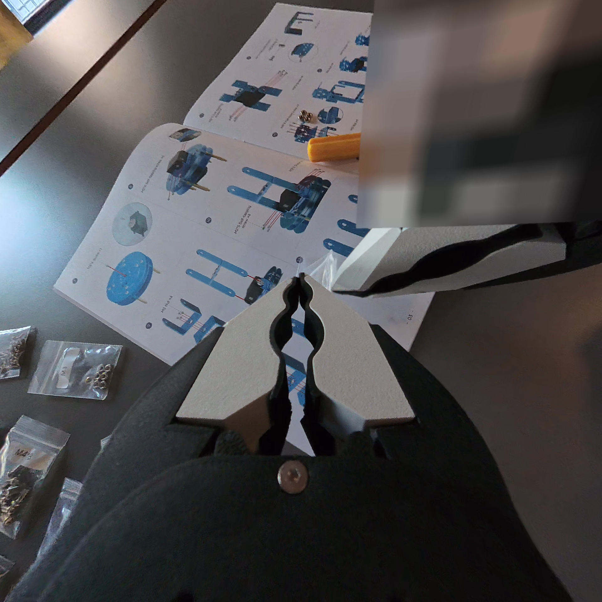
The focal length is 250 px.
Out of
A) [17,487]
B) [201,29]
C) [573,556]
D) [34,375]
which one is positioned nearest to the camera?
[573,556]

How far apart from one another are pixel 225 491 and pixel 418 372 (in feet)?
0.196

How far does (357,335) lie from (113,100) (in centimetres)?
40.6

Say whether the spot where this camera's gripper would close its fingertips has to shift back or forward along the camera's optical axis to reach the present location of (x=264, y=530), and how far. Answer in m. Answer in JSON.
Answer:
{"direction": "back", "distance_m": 0.109}

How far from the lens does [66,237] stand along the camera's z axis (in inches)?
9.46

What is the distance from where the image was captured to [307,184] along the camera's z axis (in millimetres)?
203

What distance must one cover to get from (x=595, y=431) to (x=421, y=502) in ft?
0.561

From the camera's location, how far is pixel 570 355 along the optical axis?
0.152 m

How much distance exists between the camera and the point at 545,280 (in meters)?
0.167

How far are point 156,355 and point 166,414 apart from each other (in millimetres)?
145

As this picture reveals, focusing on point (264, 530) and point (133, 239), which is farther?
point (133, 239)

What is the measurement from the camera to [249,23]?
0.309 meters

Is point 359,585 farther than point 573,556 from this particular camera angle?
No

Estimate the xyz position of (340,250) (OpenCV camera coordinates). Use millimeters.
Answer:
(29, -36, 183)

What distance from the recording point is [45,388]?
0.192 metres

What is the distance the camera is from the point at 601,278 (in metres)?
0.162

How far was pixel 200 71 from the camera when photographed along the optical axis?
292mm

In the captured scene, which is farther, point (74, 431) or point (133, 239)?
point (133, 239)

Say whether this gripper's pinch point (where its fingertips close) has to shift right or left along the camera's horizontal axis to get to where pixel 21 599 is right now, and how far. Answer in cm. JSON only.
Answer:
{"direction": "left", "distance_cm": 4.3}

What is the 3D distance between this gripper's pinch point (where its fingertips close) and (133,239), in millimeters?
165

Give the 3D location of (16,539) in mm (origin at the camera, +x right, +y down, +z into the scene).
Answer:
(-183, 153, 162)

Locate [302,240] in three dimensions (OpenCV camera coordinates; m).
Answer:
(0.001, -0.046, 0.190)

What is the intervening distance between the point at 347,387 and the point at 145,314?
18.8 cm

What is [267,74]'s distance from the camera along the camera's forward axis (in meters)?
0.273

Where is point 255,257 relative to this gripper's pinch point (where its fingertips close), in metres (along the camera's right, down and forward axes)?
(-0.035, -0.019, 0.042)

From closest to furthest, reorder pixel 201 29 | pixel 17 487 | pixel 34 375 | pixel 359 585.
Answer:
pixel 359 585 < pixel 17 487 < pixel 34 375 < pixel 201 29

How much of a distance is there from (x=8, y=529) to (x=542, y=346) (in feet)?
1.172
